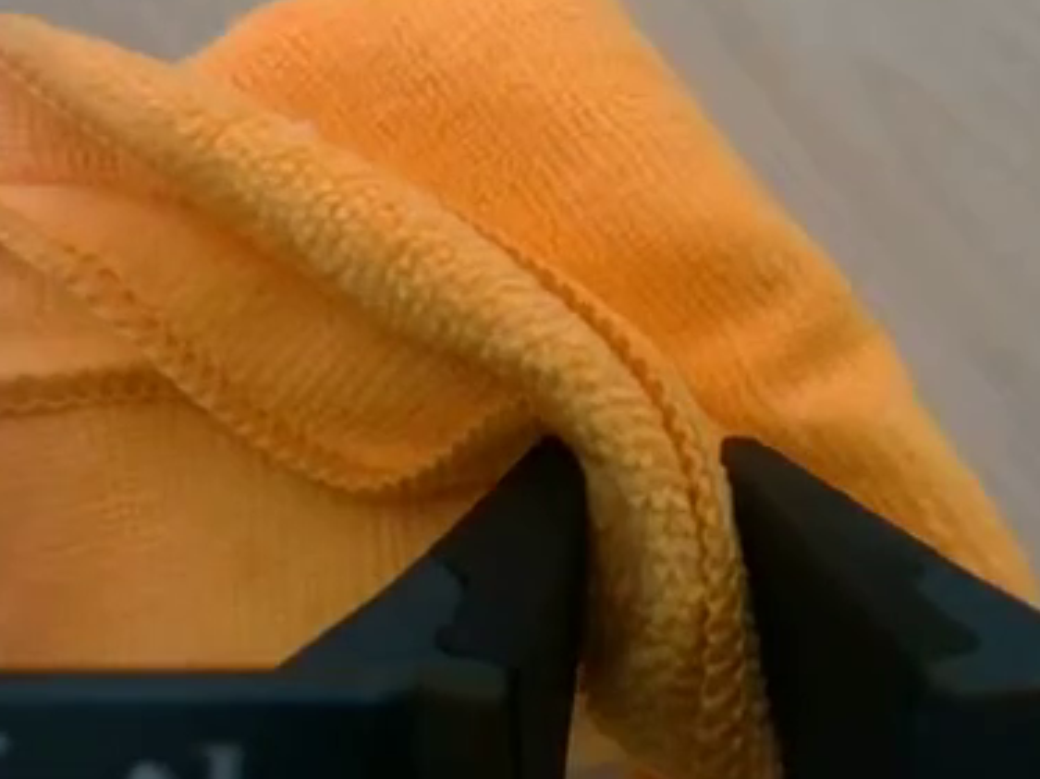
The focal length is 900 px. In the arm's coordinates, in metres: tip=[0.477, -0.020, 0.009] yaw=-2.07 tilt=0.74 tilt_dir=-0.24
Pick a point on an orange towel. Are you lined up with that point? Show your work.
Orange towel: pixel (639, 419)
Going straight down, the gripper lands at: (676, 478)
Error right in the picture ≈ -0.001 m
Error up in the picture ≈ 0.003 m
Picture right, in the arm's axes = (cos(yaw), sin(yaw)) = (cos(-2.07), sin(-2.07)) = (-0.479, -0.878)
Picture up, in the arm's axes = (-sin(yaw), cos(yaw)) = (0.878, -0.479)
Move = error right × picture right + error up × picture up = -0.001 × (-0.479, -0.878) + 0.003 × (0.878, -0.479) = (0.003, -0.001) m
New position = tip + move = (0.477, -0.020) + (0.003, -0.001) = (0.480, -0.021) m
Length of the move = √(0.003² + (-0.001)²) = 0.003 m
Lined up (within 0.02 m)? 0.003 < 0.02, so yes
